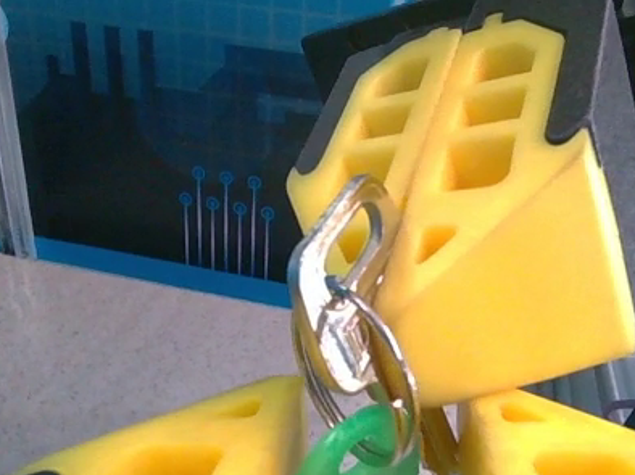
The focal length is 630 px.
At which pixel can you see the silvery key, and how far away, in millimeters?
[340,342], 72 millimeters

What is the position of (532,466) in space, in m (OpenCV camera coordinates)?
(0.023, 0.024, 0.067)

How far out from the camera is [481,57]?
0.330ft

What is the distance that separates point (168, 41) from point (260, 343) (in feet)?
1.179

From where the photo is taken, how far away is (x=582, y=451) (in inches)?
2.75

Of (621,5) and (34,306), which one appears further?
(34,306)

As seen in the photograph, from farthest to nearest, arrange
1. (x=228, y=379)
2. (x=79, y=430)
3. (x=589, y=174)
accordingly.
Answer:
(x=228, y=379) → (x=79, y=430) → (x=589, y=174)

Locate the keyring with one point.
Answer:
[406,387]

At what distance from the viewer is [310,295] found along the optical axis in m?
0.071

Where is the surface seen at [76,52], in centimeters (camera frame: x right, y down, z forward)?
(-28.8, -22.3, 75.9)

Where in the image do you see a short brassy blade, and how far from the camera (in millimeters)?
(444,454), 91 millimeters

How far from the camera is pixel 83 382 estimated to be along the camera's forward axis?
0.650 metres

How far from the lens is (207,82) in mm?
730

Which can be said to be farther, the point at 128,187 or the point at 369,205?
the point at 128,187

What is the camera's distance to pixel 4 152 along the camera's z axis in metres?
0.828

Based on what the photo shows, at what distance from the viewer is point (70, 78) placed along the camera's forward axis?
778 mm

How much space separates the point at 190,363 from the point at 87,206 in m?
0.310

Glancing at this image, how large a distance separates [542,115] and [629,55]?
0.175 feet

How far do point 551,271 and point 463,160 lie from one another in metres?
0.021

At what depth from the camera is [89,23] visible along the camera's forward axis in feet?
2.414
